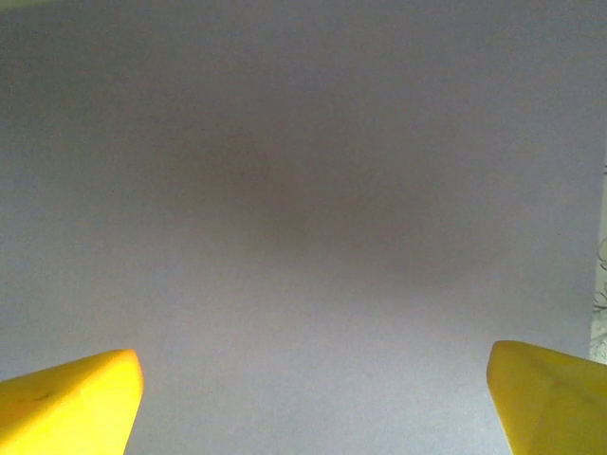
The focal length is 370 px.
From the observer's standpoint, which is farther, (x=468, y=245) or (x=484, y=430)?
(x=484, y=430)

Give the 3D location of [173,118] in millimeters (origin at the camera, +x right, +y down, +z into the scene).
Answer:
(-32, -26, 87)

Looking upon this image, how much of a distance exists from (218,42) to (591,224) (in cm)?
11.8

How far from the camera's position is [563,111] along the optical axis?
9.9 cm

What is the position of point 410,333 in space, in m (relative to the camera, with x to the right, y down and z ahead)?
(0.033, 0.033, 0.117)

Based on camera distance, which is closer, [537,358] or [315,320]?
[537,358]

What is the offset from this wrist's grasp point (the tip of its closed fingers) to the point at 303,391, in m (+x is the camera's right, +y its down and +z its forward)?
(-0.003, 0.018, 0.025)

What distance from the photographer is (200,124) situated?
0.291 ft

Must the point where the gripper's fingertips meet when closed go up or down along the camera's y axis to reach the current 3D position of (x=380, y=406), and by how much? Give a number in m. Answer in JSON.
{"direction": "down", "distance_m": 0.027}

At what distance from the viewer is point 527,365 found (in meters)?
0.078

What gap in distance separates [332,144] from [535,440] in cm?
7.9

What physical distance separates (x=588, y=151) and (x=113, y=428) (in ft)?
0.468

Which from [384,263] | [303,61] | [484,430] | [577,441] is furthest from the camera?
[484,430]

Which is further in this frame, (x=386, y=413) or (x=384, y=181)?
(x=386, y=413)

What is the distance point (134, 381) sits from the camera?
0.303 feet

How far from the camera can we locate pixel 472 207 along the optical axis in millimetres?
105

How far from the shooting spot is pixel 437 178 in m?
0.101

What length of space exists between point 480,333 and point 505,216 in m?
0.040

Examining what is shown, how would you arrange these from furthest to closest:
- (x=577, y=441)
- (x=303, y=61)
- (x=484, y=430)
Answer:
(x=484, y=430) → (x=303, y=61) → (x=577, y=441)

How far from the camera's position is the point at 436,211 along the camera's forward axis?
0.104 m

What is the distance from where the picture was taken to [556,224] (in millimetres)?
110

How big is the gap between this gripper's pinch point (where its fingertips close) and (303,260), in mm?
27

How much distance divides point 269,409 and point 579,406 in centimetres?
8.6

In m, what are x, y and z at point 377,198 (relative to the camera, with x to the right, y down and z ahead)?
(0.019, -0.008, 0.101)

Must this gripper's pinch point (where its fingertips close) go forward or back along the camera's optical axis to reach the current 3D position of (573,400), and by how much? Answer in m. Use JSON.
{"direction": "back", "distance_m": 0.029}

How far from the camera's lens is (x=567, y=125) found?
101 mm

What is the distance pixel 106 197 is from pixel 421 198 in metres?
0.082
